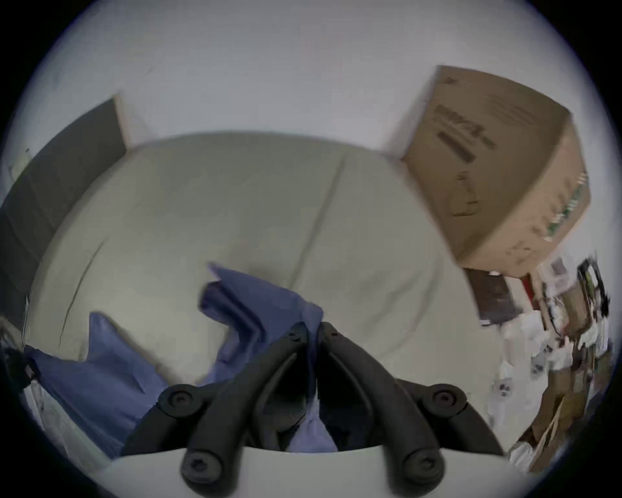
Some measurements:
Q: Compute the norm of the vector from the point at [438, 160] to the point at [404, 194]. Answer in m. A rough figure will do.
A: 0.19
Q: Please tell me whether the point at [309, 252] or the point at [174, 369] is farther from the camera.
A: point at [309, 252]
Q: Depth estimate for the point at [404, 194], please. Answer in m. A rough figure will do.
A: 0.52
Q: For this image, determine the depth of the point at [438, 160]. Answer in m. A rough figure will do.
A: 0.48
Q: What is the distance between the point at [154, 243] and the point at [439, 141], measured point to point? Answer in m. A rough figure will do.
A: 0.86
